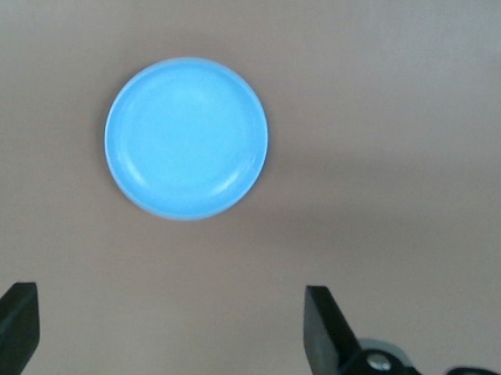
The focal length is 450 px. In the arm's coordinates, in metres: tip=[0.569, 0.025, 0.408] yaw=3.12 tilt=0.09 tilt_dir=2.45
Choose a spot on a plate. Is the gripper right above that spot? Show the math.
Plate: at (186, 129)
Spot straight below the gripper: (171, 123)
Offset right in the picture ≈ 0.018 m
Offset up in the picture ≈ -0.007 m
Picture right, in the arm's axes = (cos(yaw), sin(yaw)) = (cos(3.12), sin(3.12)) = (-1.000, 0.022)
Picture up, in the arm's axes = (-sin(yaw), cos(yaw)) = (-0.022, -1.000)
Move = offset right * picture right + offset up * picture up = 0.018 * (-1.000, 0.022) + (-0.007) * (-0.022, -1.000) = (-0.018, 0.007) m
Target = tip + move = (0.569, 0.025) + (-0.018, 0.007) = (0.551, 0.032) m
Distance to move = sqrt((-0.018)^2 + 0.007^2) = 0.019 m
Lined up (within 0.02 m)? 0.019 < 0.02, so yes
